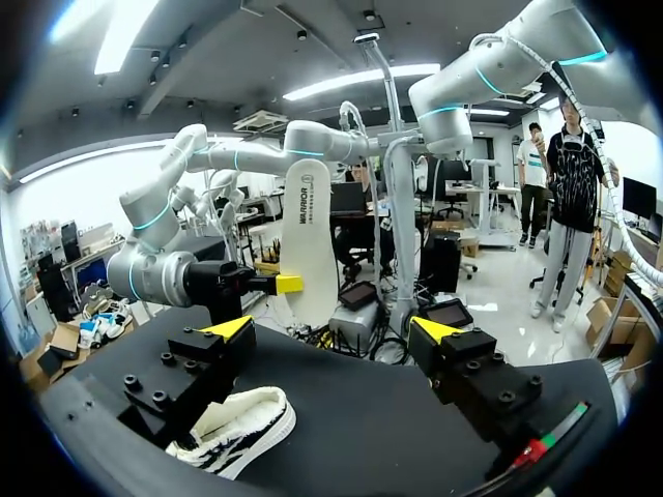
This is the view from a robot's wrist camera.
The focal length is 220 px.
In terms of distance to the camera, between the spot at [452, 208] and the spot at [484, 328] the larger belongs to the spot at [452, 208].
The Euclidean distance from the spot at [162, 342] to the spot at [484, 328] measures 1.78 metres.
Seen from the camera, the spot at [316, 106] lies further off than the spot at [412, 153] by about 3.70 metres.
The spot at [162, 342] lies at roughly 0.40 metres from the camera.
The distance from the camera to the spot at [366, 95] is 4.15 metres.
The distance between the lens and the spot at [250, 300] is 1.87 metres.
